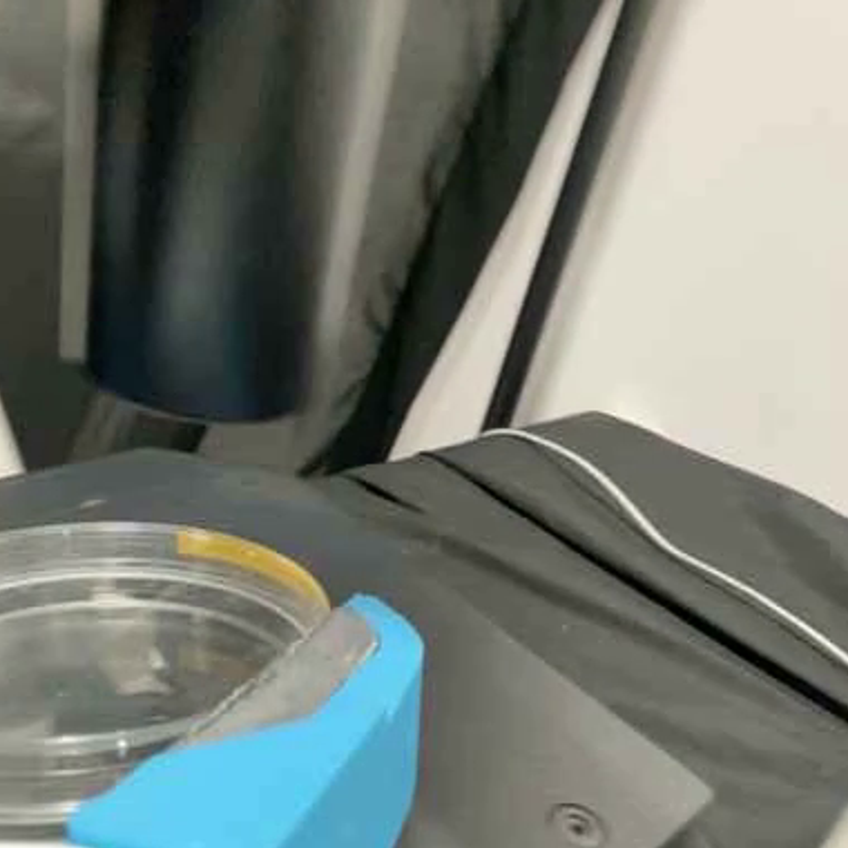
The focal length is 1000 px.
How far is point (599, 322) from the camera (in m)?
0.921
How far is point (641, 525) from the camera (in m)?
0.736
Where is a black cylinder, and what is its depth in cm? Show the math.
Location: (239, 106)
Opposite edges: (93, 202), (361, 213)
Span in pixels = √((361 - 93)² + (213 - 202)²) = 268 px
True span ≈ 4.0 cm
Distance = focal length · true span / span in pixels = 1000 · 4.0 / 268 = 14.9 cm
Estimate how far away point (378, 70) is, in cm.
14.6
